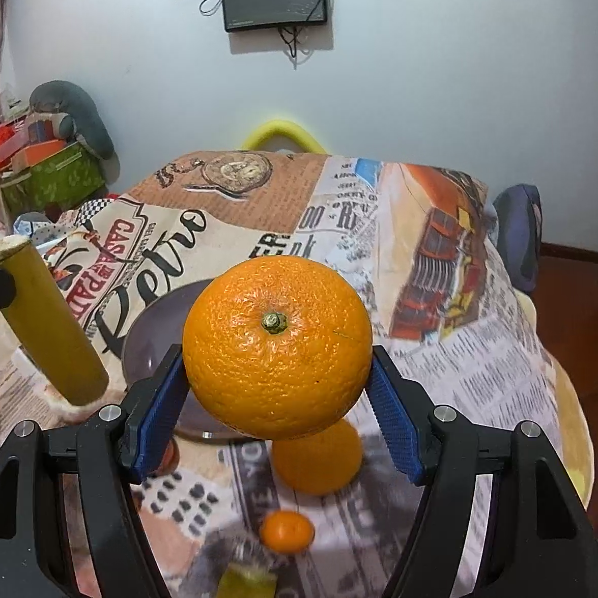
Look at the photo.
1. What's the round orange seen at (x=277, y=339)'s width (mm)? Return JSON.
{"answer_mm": 60}
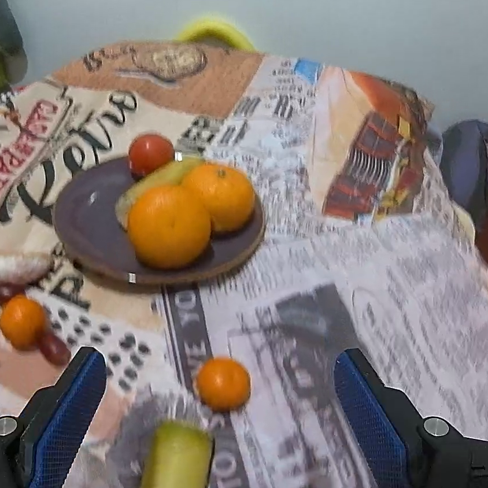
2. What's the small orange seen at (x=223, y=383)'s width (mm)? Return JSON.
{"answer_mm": 34}
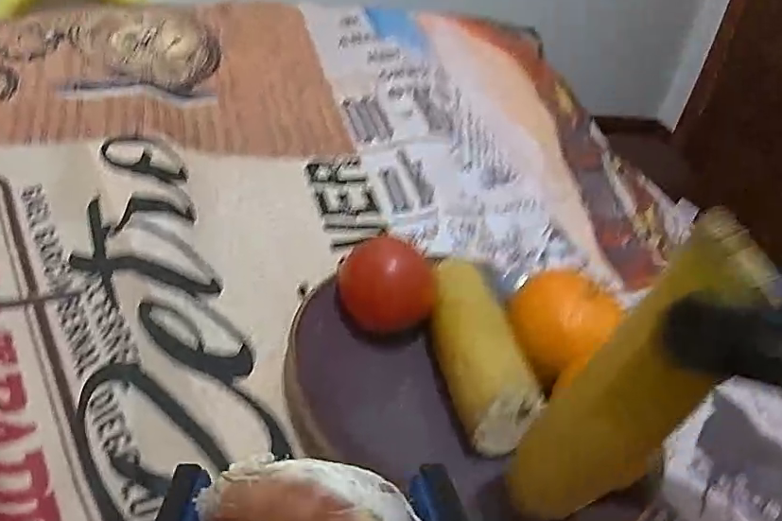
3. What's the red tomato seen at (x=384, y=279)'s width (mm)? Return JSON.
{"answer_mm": 47}
